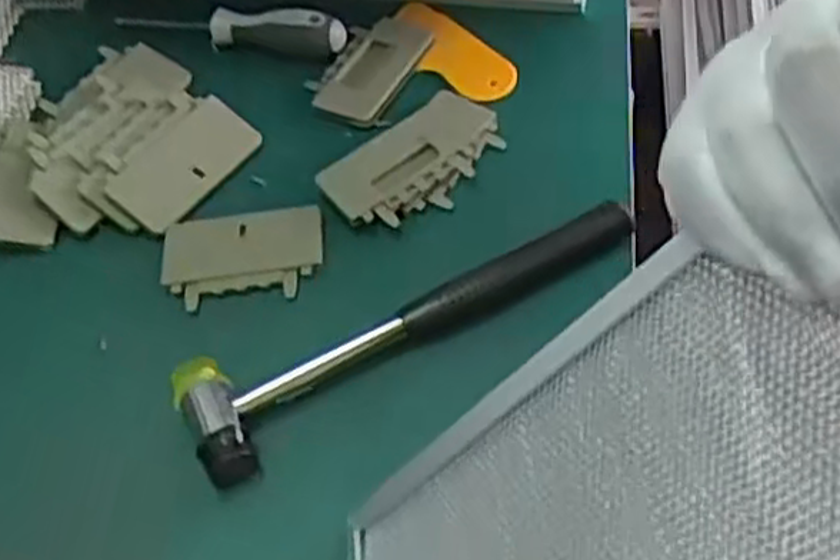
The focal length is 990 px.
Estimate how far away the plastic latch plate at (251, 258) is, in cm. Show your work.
Edge pixels: (160, 270), (323, 249)
Actual span across the line of sight ≈ 9.0 cm
Span in the image = √((323 − 160)² + (270 − 249)²) = 164 px
Depth = focal length × actual span / span in the image = 990 × 9.0 / 164 = 54.3 cm
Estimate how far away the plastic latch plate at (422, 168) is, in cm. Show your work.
Edge pixels: (344, 217), (496, 114)
Actual span across the line of sight ≈ 10.5 cm
Span in the image = √((496 − 344)² + (217 − 114)²) = 184 px
Depth = focal length × actual span / span in the image = 990 × 10.5 / 184 = 56.5 cm
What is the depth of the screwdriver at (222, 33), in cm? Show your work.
Edge pixels: (119, 17), (348, 43)
Actual span across the line of sight ≈ 14.8 cm
Span in the image = √((348 − 119)² + (43 − 17)²) = 230 px
Depth = focal length × actual span / span in the image = 990 × 14.8 / 230 = 63.7 cm
